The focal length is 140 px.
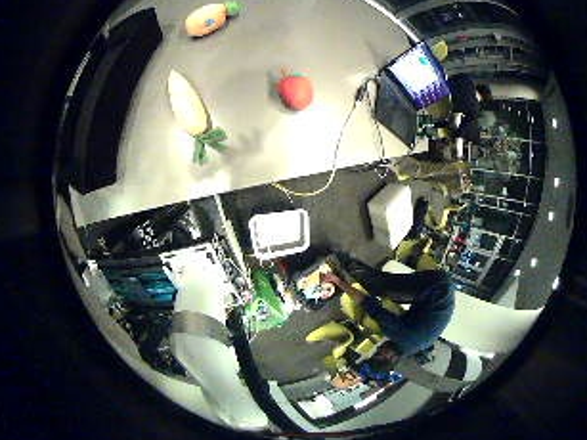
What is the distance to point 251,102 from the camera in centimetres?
25.2

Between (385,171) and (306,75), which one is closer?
(306,75)

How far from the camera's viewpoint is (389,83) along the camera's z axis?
0.328m

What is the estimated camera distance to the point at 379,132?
0.393 meters

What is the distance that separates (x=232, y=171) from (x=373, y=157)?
47.6 cm

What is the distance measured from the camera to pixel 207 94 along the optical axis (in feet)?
0.692

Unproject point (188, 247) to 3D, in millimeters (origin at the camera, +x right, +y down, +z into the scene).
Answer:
(-218, 69, 270)

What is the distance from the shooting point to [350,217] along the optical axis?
4.674ft

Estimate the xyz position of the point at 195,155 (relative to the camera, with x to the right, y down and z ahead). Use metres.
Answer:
(-0.209, -0.118, 0.249)

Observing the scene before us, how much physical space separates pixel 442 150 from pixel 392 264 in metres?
1.682

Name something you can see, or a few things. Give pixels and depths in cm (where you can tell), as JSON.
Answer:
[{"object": "pale table", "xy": [266, 142], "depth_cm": 30.2}, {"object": "red strawberry-like toy", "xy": [295, 88], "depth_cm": 22.2}, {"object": "white basket", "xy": [278, 232], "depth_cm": 106.7}, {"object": "white box", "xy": [391, 213], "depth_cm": 114.7}, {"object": "lit screen", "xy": [413, 79], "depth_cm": 27.5}, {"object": "orange carrot-like toy", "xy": [207, 20]}]

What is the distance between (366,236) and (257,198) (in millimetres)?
1333

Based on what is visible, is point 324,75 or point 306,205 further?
point 306,205

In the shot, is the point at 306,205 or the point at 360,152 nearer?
the point at 360,152

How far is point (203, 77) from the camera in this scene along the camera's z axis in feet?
0.613

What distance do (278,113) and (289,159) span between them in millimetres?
119

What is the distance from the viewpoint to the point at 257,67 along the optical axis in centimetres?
21.5

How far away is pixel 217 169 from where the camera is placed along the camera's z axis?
0.287m
